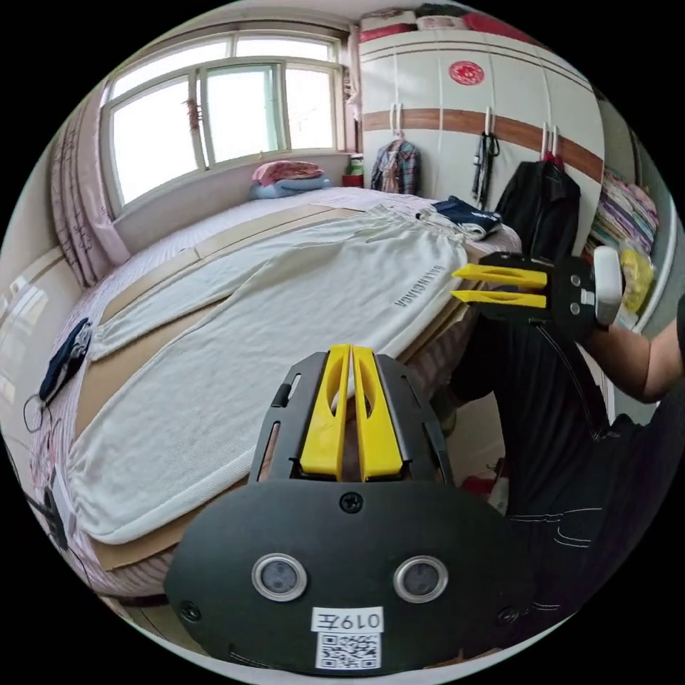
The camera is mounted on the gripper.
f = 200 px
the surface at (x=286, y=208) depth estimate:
116 cm
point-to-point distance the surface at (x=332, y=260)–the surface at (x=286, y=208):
102 cm
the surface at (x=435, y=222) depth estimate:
85 cm
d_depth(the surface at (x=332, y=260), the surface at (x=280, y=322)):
15 cm
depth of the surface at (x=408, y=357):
33 cm
